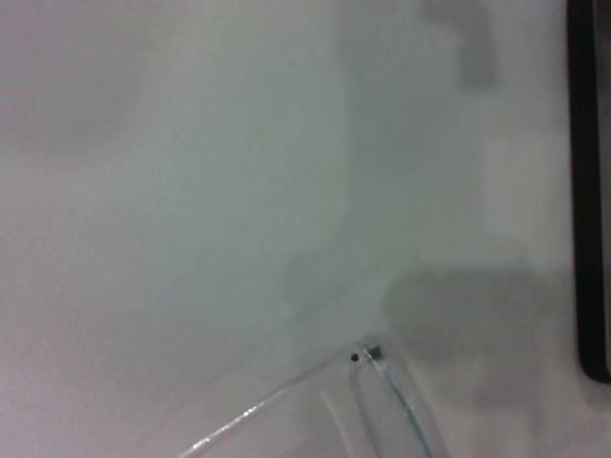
point column 17, row 426 distance to camera: 7.4 inches
point column 301, row 97 depth value: 8.6 inches
point column 305, row 171 distance from viewpoint: 8.4 inches
estimated 3D distance, point column 156, row 305 to point column 17, row 426: 2.3 inches
est. distance point column 301, row 97 to point column 4, row 279: 4.8 inches
camera-to-point column 4, row 279 distance: 7.7 inches
